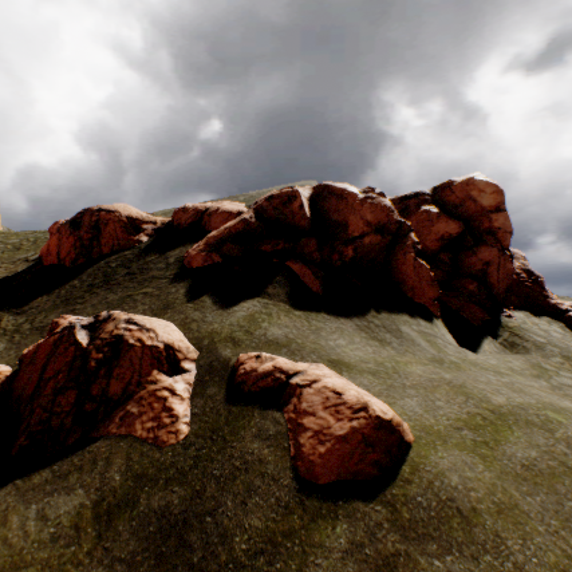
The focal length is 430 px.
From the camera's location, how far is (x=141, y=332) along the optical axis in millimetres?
12682

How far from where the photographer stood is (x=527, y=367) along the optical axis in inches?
747

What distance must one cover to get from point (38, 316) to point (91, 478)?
11.6 m

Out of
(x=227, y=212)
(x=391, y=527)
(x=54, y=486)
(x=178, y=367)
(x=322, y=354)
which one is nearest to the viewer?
(x=391, y=527)

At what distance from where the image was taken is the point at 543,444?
37.2 feet

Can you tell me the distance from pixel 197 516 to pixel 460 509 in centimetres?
518

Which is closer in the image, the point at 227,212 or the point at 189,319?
the point at 189,319

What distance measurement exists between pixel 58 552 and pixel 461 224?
25355 mm

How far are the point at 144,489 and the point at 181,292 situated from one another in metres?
8.81

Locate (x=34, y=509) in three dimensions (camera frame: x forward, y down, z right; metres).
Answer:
(8.94, 5.07, -5.70)

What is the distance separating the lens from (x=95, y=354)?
12.0m

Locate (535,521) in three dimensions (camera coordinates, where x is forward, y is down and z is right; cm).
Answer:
(886, 468, 487)

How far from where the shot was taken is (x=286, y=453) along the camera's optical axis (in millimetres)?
9523

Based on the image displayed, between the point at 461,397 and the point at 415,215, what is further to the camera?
the point at 415,215

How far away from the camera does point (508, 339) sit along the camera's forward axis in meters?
22.5

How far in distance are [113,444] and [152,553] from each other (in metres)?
3.35

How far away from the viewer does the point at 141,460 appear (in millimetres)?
9879

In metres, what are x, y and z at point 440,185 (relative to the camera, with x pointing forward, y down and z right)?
(28.63, -6.27, 9.56)

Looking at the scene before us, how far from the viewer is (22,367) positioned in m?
13.2

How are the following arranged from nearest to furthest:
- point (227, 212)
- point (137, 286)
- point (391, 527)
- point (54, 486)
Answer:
point (391, 527)
point (54, 486)
point (137, 286)
point (227, 212)

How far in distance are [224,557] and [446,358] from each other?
11362 mm

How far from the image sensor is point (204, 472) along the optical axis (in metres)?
9.34

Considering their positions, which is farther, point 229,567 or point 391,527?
point 391,527
